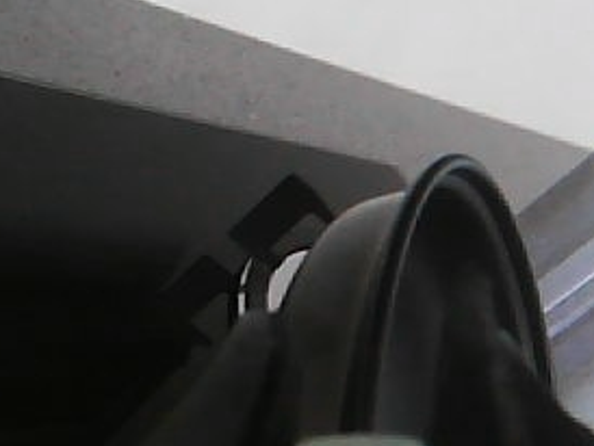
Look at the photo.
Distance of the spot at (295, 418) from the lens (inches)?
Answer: Approx. 4.3 in.
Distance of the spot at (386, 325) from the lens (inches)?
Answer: Approx. 5.8 in.
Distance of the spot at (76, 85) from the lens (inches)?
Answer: Approx. 21.9 in.
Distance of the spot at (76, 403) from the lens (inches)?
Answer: Approx. 16.3 in.
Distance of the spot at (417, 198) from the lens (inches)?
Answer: Approx. 7.0 in.
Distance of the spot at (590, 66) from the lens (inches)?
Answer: Approx. 37.6 in.
